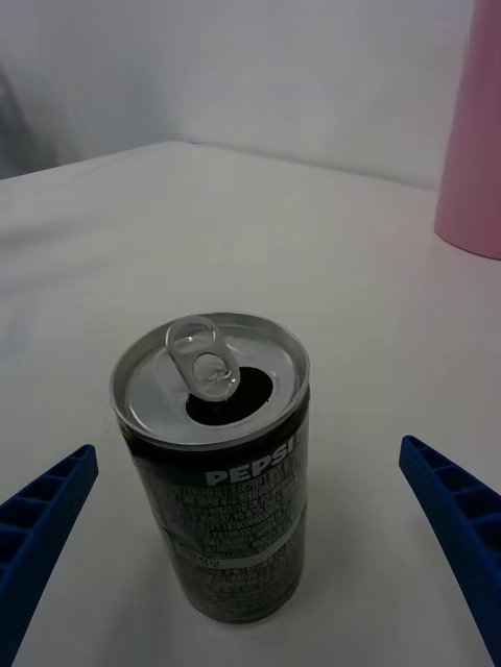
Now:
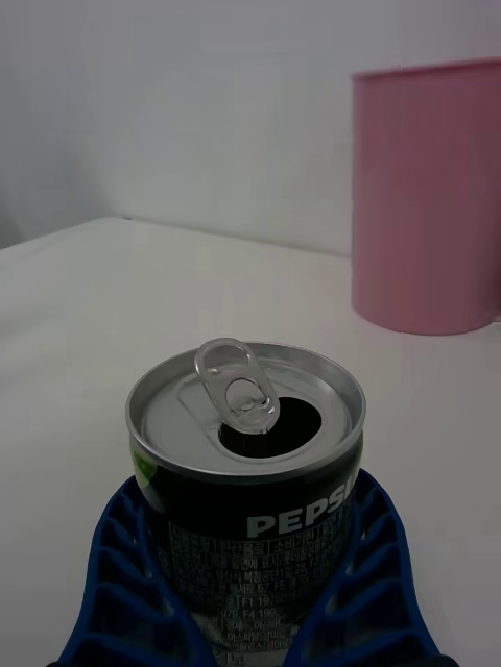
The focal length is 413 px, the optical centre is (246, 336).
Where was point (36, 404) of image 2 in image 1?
[100, 293]
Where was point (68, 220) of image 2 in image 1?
[133, 144]
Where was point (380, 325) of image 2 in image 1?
[464, 251]
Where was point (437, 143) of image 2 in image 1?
out of view
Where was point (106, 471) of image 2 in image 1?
hidden
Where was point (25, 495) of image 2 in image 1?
[89, 366]
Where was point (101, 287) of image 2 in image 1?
[166, 200]
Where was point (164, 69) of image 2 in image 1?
out of view
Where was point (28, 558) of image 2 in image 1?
[92, 416]
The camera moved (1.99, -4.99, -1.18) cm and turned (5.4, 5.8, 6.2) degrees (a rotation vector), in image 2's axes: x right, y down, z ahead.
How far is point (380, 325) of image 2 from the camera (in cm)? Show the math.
Match in image 1: (464, 251)
Lens distortion: small
Without the rotation = (464, 251) rotated by (-5.4, -5.8, -6.2) degrees = (402, 274)
Parallax in y = 274 − 325 = -51 px
Pixels from centre = 274 − 336 = -62 px
Depth = (focal length × move down − pixels from centre × move ahead) ÷ parallax = (413 × (-4.99) − (-62) × (-1.18)) ÷ (-51) = (-2060.87 − 73.16) ÷ (-51) = -2134.03 ÷ (-51) = 41.8 cm
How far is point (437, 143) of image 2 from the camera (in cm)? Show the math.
Match in image 1: out of view, so can't triangulate
Depth by eye ≈ 30.5 cm
